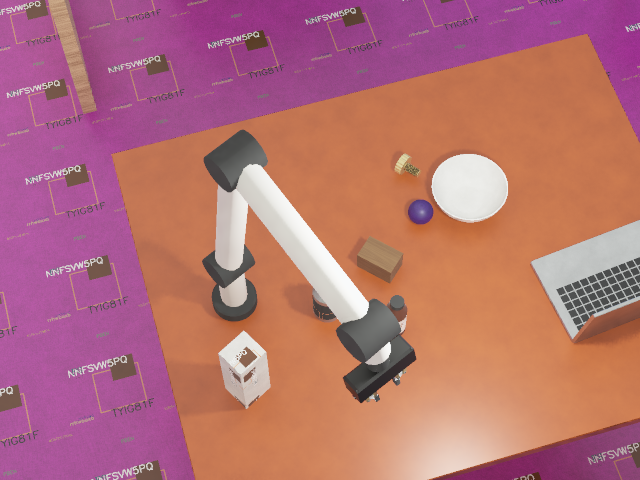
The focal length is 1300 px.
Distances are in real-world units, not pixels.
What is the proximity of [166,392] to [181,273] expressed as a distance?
711mm

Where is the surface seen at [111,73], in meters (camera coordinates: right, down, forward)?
(-0.635, -0.507, 3.971)

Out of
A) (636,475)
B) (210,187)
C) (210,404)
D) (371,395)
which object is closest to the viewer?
(371,395)

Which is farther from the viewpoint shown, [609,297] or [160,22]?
[160,22]

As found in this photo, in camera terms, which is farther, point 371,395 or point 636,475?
point 636,475

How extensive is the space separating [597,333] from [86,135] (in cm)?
175.8

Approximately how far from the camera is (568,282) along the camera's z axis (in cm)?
284.2

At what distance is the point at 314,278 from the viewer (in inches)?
85.06

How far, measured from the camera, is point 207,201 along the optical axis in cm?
295.9

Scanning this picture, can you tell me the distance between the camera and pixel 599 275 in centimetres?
284.8

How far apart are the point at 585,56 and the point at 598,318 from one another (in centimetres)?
78.6

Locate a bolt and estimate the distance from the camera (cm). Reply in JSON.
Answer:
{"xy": [406, 166], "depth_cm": 295.9}

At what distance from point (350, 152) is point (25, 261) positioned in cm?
115.0

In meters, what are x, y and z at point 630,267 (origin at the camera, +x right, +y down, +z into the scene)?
(0.680, 0.060, 2.856)

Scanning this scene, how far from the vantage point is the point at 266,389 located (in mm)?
2740

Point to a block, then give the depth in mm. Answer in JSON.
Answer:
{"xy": [379, 259], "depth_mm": 2826}

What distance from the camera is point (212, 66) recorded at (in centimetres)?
397.9

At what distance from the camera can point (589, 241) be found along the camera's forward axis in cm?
288.8

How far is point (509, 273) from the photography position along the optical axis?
286.7 cm
